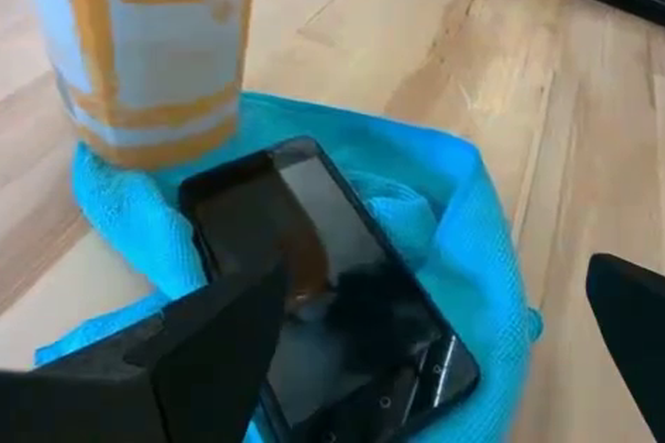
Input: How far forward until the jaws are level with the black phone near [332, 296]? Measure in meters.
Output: 0.06
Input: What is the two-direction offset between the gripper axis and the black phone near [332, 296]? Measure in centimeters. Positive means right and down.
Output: [-4, 5]
